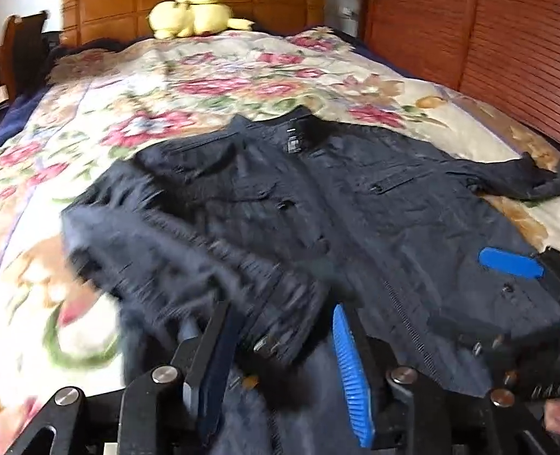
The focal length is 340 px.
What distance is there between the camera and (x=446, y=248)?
357mm

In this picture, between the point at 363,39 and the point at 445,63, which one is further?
the point at 363,39

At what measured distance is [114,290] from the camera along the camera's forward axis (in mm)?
285

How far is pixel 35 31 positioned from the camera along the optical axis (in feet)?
2.835

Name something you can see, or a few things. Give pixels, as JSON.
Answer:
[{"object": "slatted wardrobe", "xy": [537, 0]}]

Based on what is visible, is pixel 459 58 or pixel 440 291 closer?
pixel 440 291

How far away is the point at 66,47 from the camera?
1194mm

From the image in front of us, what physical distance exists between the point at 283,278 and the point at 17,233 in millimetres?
375

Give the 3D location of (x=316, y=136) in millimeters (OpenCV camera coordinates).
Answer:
(61, -154, 551)

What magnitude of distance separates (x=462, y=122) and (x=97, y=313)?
77.4cm

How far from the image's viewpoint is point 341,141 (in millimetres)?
550

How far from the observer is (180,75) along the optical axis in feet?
3.072

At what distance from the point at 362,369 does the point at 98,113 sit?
84.6 centimetres

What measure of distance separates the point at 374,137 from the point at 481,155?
250 mm

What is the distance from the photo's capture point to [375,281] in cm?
31.8

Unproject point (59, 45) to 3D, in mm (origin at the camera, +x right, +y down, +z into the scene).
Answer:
(-1027, -843, 1141)

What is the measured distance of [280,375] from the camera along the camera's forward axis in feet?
0.773

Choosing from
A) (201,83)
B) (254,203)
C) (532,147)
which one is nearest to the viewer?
(254,203)
